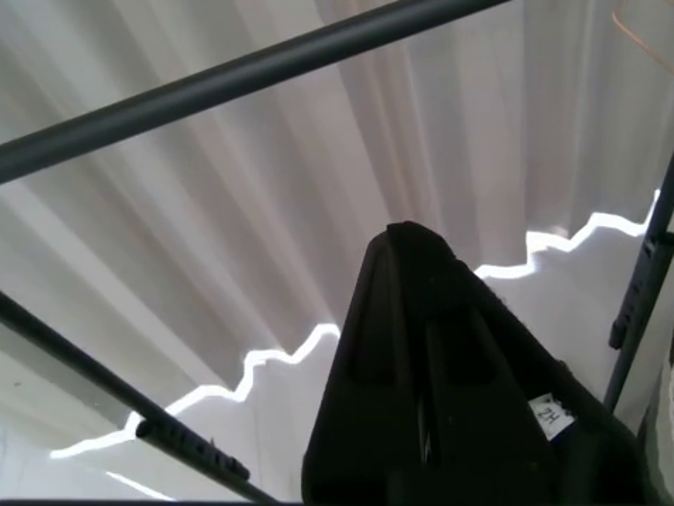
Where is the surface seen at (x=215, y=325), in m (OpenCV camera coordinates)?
(-0.341, 0.207, 1.313)

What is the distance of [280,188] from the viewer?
1.031 meters

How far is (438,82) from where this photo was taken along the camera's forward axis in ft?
3.090

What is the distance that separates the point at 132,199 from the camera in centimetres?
91.8

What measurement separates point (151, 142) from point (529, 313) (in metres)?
1.104

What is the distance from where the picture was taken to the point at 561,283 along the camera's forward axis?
137.1 centimetres

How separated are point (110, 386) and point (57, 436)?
122.9 centimetres

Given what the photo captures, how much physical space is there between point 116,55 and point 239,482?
729 mm

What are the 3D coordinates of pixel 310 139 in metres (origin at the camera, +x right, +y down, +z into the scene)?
(-0.055, -0.236, 0.960)

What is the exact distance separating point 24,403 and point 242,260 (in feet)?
2.557

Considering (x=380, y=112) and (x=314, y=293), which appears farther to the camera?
(x=314, y=293)

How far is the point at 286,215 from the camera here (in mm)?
1097

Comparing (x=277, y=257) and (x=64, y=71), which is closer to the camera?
(x=64, y=71)

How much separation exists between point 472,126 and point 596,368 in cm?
73.9

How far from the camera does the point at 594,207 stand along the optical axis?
142.8 centimetres

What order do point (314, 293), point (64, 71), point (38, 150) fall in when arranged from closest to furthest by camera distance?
point (38, 150) → point (64, 71) → point (314, 293)

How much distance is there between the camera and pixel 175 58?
75.6cm

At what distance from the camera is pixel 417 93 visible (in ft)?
3.112

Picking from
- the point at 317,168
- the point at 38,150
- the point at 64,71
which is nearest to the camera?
the point at 38,150

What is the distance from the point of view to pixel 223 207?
1.024 meters

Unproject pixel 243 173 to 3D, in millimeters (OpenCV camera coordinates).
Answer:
(-194, -167, 975)

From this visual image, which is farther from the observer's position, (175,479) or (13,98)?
(175,479)

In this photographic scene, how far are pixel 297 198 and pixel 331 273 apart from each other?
11.42 inches
